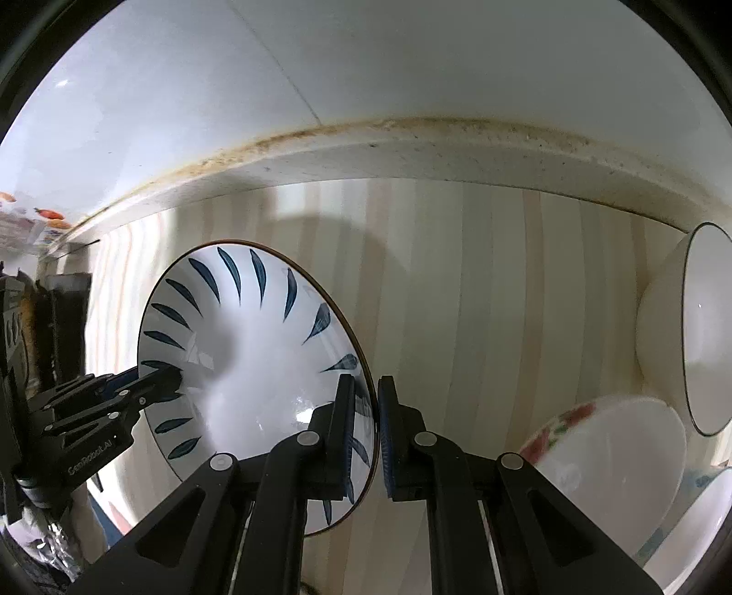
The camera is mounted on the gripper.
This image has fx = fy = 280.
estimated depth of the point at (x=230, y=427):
17cm
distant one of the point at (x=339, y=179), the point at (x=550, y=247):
The point at (x=339, y=179)
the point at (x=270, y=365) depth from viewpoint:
16cm
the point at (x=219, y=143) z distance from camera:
14cm
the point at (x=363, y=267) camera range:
16cm
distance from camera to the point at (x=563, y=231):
13cm
